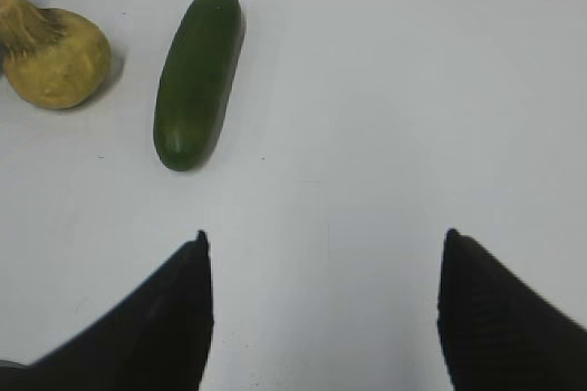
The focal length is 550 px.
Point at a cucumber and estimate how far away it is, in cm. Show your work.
Pixel: (198, 75)
Edges: (163, 70), (231, 86)
Apparent size = sqrt((231 - 163)^2 + (86 - 70)^2) = 70 px
Real size ≈ 5.3 cm
Distance = focal length * real size / apparent size = 550 * 5.3 / 70 = 41.6 cm
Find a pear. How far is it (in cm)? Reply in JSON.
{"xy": [56, 54], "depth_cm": 38.5}
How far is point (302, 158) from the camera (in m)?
0.406
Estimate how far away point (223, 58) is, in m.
0.428
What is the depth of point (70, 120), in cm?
41.8
